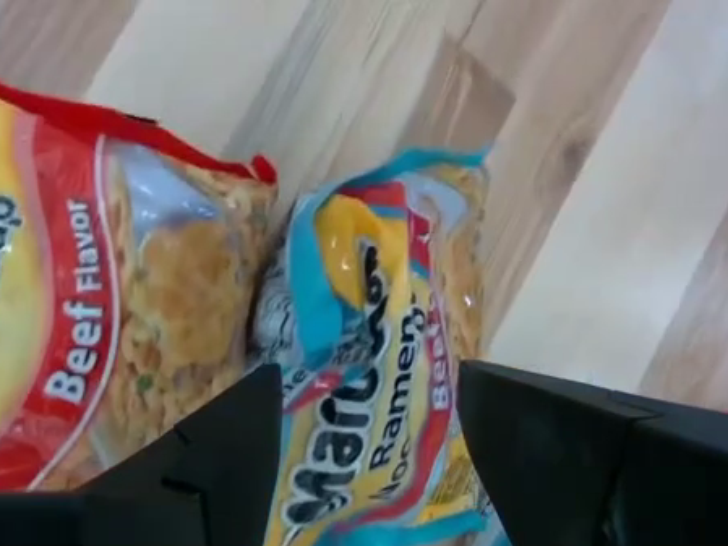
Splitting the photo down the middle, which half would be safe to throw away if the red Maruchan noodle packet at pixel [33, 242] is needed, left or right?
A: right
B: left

A: right

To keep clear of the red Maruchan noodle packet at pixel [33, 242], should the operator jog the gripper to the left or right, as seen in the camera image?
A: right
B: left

A: right

